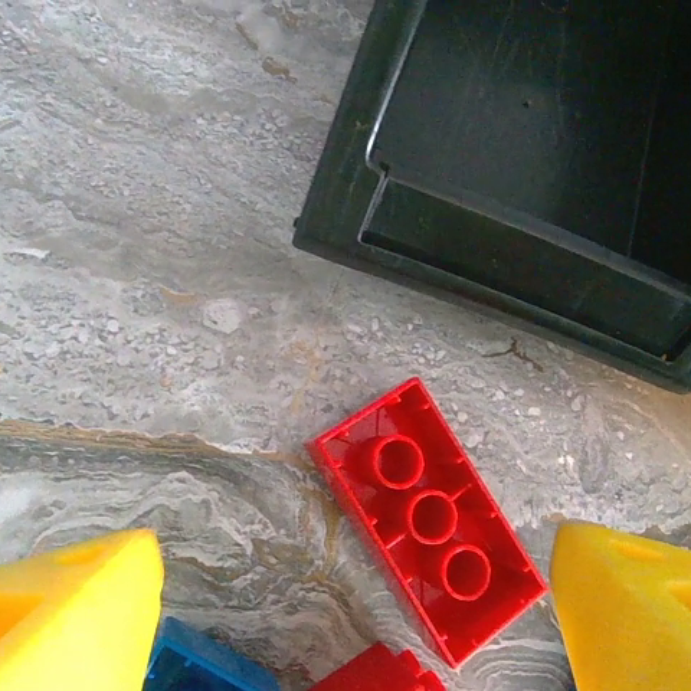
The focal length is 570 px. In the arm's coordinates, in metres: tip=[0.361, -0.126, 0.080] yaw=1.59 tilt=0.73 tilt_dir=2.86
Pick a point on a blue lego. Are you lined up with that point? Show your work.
Blue lego: at (189, 661)
Going straight down, the gripper lands at: (295, 530)
Offset right in the image ≈ -0.025 m
Offset up in the image ≈ -0.026 m
Image right, in the arm's axes = (cos(yaw), sin(yaw)) = (cos(1.59), sin(1.59)) = (-0.019, 1.000)
Image up, in the arm's axes = (-sin(yaw), cos(yaw)) = (-1.000, -0.019)
Move = offset right × image right + offset up × image up = -0.025 × (-0.019, 1.000) + (-0.026) × (-1.000, -0.019) = (0.026, -0.025) m
Goal = tip + move = (0.361, -0.126) + (0.026, -0.025) = (0.387, -0.151) m
Distance to move = √(0.026² + (-0.025)²) = 0.036 m
Lined up (within 0.02 m)? 0.036 ≥ 0.02, so no
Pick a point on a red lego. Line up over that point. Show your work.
Red lego: at (393, 464)
Going straight down, the gripper lands at: (295, 530)
Offset right in the image ≈ 0.022 m
Offset up in the image ≈ 0.017 m
Image right, in the arm's axes = (cos(yaw), sin(yaw)) = (cos(1.59), sin(1.59)) = (-0.019, 1.000)
Image up, in the arm's axes = (-sin(yaw), cos(yaw)) = (-1.000, -0.019)
Move = offset right × image right + offset up × image up = 0.022 × (-0.019, 1.000) + 0.017 × (-1.000, -0.019) = (-0.017, 0.022) m
Goal = tip + move = (0.361, -0.126) + (-0.017, 0.022) = (0.344, -0.104) m
Distance to move = √((-0.017)² + 0.022²) = 0.028 m
Lined up before the move (within 0.02 m)? 0.028 ≥ 0.02, so no
